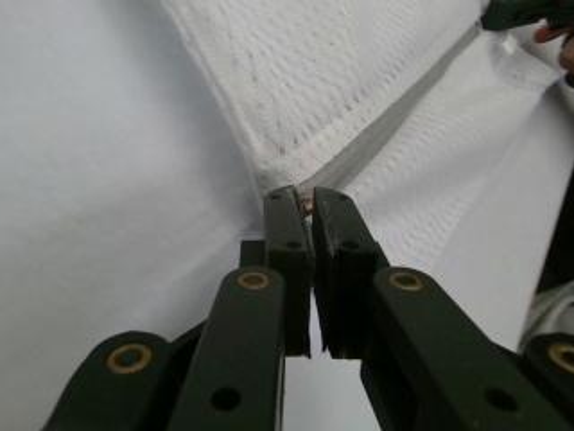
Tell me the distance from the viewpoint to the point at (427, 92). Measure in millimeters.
about 228mm

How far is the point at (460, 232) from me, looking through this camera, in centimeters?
about 21.8cm

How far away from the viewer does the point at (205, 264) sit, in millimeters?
about 121mm

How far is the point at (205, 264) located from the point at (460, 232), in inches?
about 6.1in

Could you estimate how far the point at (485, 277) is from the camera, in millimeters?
about 223mm

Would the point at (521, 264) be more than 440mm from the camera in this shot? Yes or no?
no

